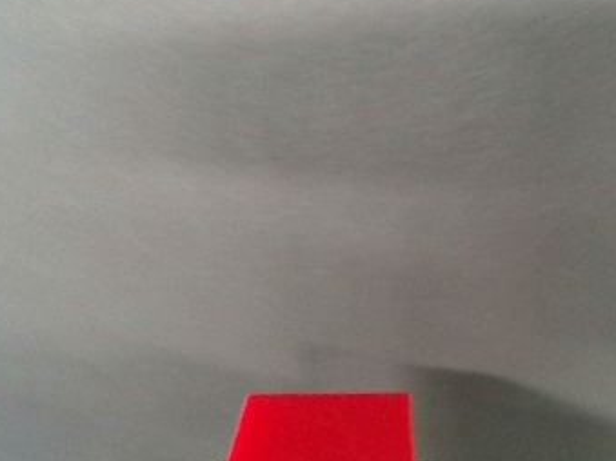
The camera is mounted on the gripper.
**Question:** what is distance of the spot at x=124, y=325 to the camera
Measure in metres.
**Answer:** 0.216m.

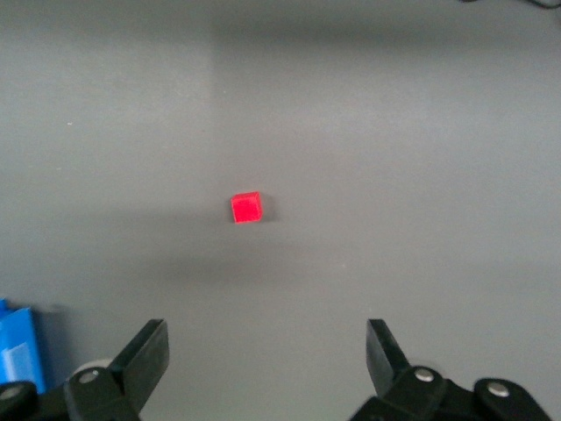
**Question:** what is distance of the spot at x=259, y=104 to the camera
Measure in metres.
**Answer:** 0.471m.

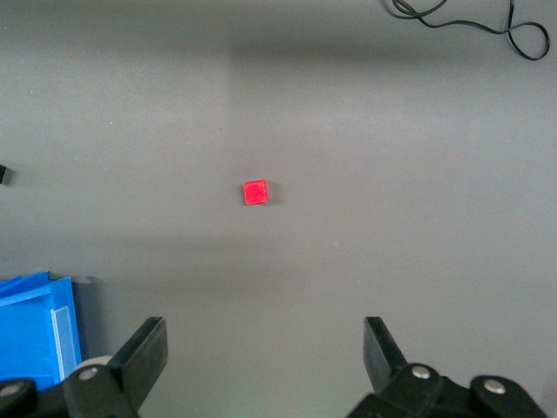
**Question:** what is distance of the spot at x=260, y=221 to the camera
Measure in metres.
**Answer:** 0.616m.

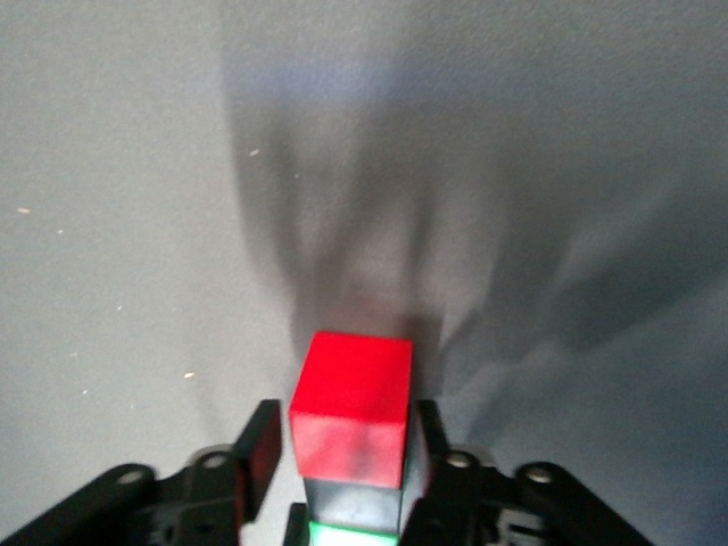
**Question:** what is distance of the spot at x=213, y=342 to the camera
Measure in metres.
**Answer:** 0.168m.

